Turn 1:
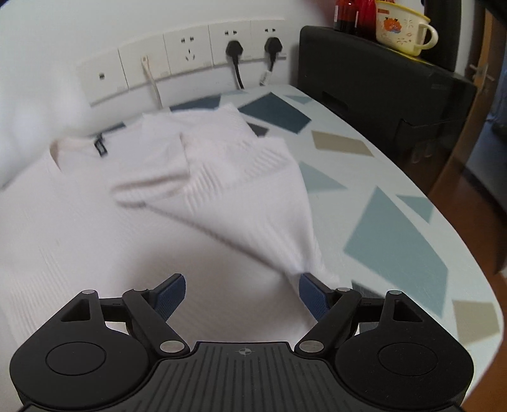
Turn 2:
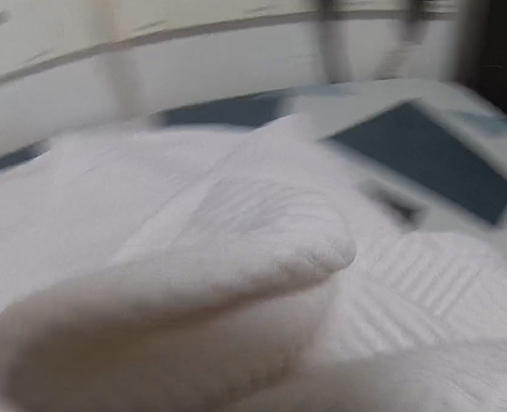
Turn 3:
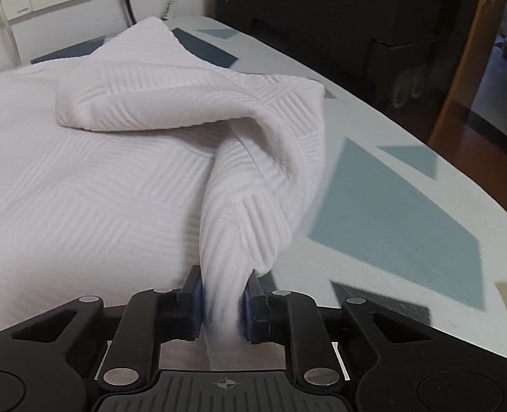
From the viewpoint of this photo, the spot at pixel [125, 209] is 196 mm away.
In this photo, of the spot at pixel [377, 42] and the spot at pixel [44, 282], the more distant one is the spot at pixel [377, 42].
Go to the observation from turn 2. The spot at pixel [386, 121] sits 327 mm from the camera.
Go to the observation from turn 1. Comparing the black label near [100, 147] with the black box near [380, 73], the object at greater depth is the black label.
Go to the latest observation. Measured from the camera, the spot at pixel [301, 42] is 383 mm away.
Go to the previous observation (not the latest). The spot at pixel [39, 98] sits 339 mm from the camera.
